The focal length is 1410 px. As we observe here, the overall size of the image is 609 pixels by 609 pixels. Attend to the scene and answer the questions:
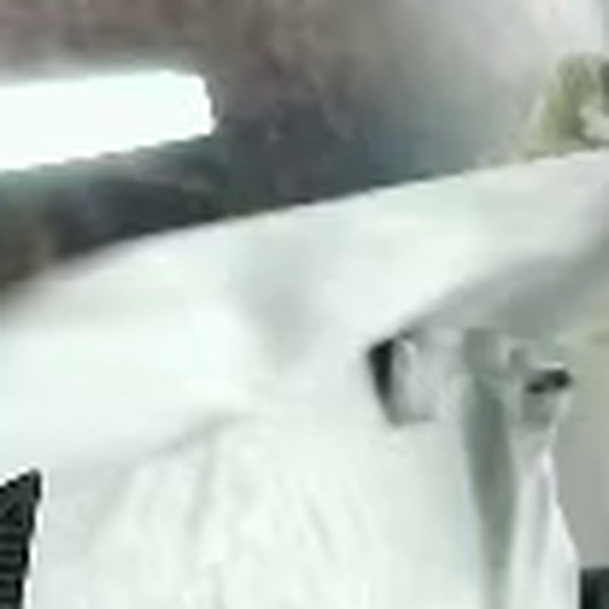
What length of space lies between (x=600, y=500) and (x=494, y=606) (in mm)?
205

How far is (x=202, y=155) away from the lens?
58.7cm

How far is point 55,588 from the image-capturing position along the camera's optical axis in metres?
0.464

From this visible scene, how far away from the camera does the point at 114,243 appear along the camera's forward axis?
0.526 m

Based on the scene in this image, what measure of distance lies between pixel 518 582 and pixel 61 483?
39.0 centimetres

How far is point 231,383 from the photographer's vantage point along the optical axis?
57.3cm

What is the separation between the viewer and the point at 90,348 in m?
0.500

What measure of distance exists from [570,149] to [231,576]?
0.565 meters

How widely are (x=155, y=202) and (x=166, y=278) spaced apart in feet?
0.102

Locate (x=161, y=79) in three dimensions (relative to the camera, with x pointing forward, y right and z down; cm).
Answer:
(57.1, -5.8, -9.1)

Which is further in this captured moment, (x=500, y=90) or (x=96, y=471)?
(x=500, y=90)

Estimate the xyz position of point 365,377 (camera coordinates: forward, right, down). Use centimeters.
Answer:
(67.5, 3.0, 3.5)

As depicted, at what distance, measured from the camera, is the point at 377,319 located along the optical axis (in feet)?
2.197

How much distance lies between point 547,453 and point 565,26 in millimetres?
370

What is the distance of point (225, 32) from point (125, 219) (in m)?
0.129

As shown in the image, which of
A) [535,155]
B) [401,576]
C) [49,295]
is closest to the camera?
[49,295]

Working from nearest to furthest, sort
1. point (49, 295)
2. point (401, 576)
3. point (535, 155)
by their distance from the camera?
1. point (49, 295)
2. point (401, 576)
3. point (535, 155)

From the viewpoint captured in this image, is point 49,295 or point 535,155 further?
point 535,155

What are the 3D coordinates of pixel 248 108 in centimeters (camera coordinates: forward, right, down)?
(62.8, -2.5, -8.8)

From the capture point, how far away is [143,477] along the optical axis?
20.29 inches

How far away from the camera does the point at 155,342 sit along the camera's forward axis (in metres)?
0.534

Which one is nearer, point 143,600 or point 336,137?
point 143,600

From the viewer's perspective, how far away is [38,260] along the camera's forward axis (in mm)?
487
